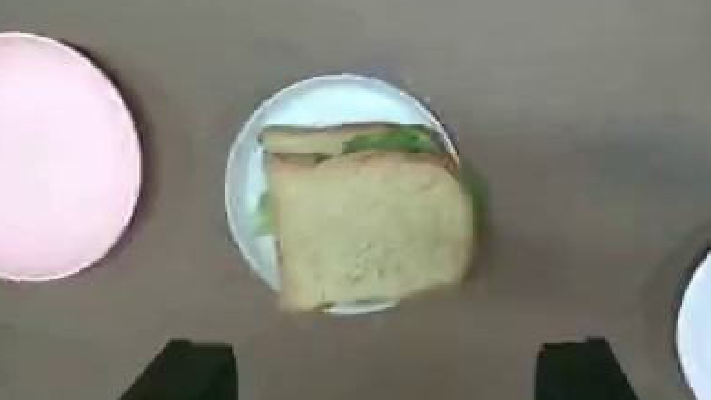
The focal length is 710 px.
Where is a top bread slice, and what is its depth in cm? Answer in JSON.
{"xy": [375, 225], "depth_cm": 49.8}
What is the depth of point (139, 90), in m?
0.57
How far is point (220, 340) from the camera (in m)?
0.58
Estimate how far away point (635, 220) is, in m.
0.54
